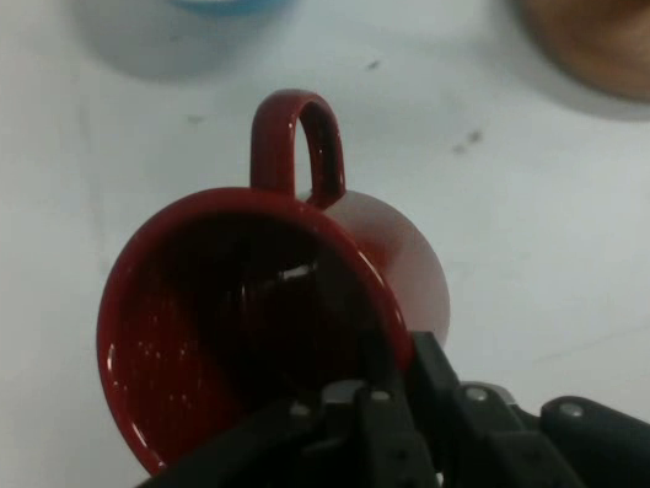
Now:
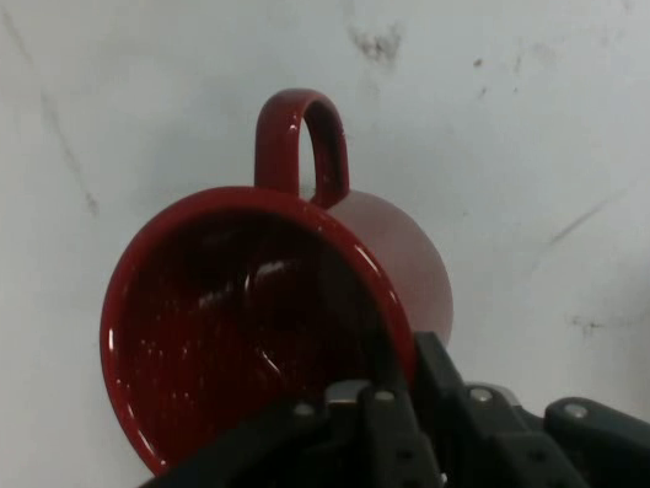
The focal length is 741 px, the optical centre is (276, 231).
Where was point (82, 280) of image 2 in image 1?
[76, 319]
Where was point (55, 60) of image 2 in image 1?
[114, 148]
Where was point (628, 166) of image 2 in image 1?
[498, 358]
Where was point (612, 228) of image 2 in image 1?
hidden
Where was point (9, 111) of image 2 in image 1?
[62, 172]
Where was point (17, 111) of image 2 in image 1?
[69, 174]
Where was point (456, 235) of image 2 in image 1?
hidden
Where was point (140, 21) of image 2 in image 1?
[190, 143]
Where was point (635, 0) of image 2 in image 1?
[531, 250]
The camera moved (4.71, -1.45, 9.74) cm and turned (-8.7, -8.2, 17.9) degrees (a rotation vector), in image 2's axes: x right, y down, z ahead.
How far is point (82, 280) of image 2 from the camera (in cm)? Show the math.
Same point in image 1: (76, 319)
Lens distortion: small
With the camera's turn undone = (76, 319) rotated by (8.7, 8.2, -17.9) degrees = (204, 246)
Disparity in x = 204 - 82 = 122 px
Pixels from centre = 204 - 276 = -72 px
Depth = (focal length × move right - pixels from centre × move ahead) / disparity = (741 × 4.71 - (-72) × 9.74) / 122 = (3490.11 - (-701.28)) / 122 = 4191.39 / 122 = 34.4 cm
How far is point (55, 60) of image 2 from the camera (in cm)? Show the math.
Same point in image 1: (114, 148)
Lens distortion: small
With the camera's turn undone = (114, 148) rotated by (8.7, 8.2, -17.9) degrees = (183, 74)
Disparity in x = 183 - 55 = 128 px
Pixels from centre = 183 - 276 = -93 px
Depth = (focal length × move right - pixels from centre × move ahead) / disparity = (741 × 4.71 - (-93) × 9.74) / 128 = (3490.11 - (-905.82)) / 128 = 4395.93 / 128 = 34.3 cm
